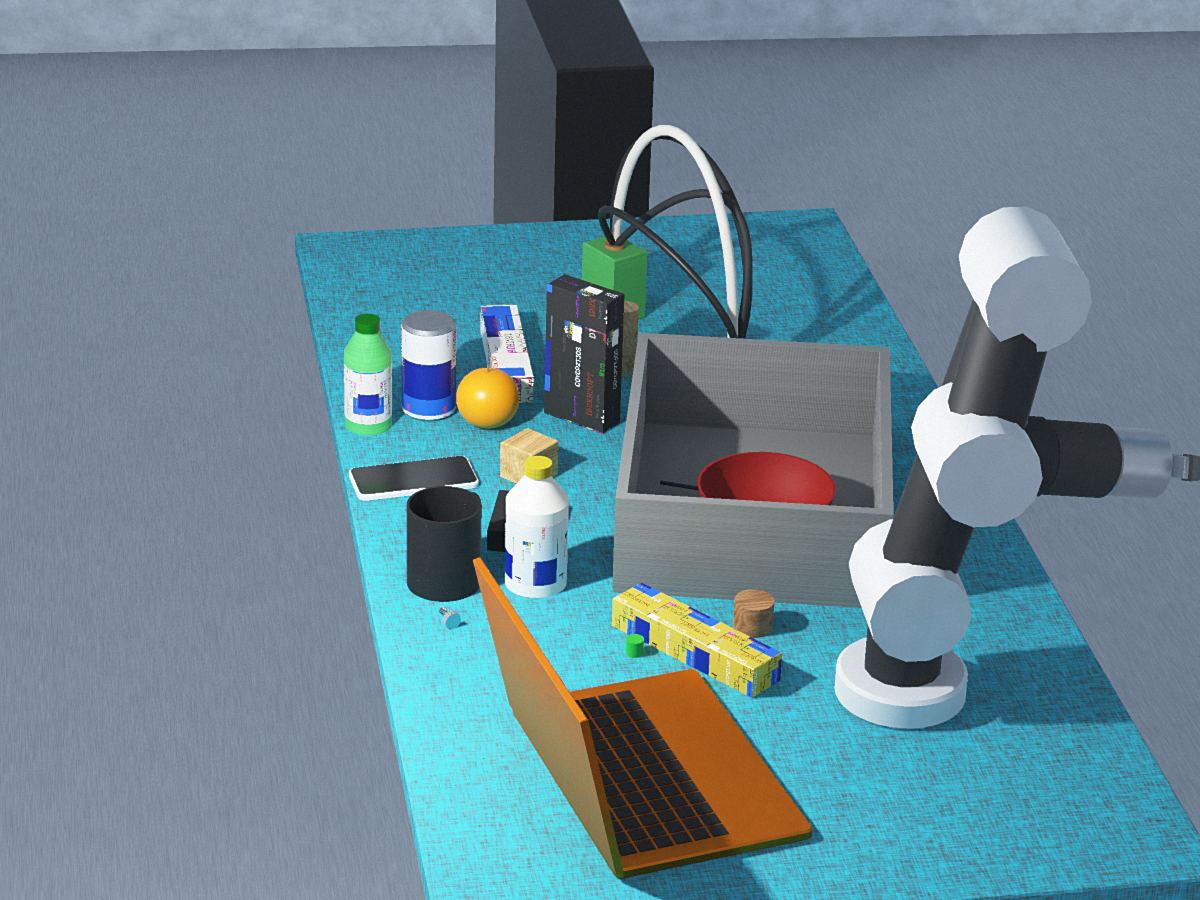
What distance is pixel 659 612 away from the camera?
3200mm

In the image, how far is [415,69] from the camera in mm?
6639

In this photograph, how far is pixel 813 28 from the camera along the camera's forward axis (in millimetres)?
6861

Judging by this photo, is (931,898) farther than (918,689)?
No

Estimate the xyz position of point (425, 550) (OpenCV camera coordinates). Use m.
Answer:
(-0.189, 0.109, 3.249)

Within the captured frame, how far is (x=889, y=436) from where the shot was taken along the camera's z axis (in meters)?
3.383

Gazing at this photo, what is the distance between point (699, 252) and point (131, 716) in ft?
3.606

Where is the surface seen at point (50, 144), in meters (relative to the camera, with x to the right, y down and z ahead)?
(-1.139, -0.633, 6.220)

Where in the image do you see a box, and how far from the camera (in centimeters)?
(697, 639), 315.6 centimeters

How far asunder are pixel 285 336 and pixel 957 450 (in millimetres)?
2783

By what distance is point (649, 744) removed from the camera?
9.928 ft

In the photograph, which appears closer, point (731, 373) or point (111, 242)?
point (731, 373)

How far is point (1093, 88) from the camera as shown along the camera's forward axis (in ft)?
21.819

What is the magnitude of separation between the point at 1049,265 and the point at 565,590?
72.8cm

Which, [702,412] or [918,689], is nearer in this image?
[918,689]

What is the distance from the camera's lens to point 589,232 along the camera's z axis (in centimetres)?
412.5

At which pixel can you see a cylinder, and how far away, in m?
(753, 613), 3.214 m

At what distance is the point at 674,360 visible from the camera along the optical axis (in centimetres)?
359.5

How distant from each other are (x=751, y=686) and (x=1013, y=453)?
1.382ft
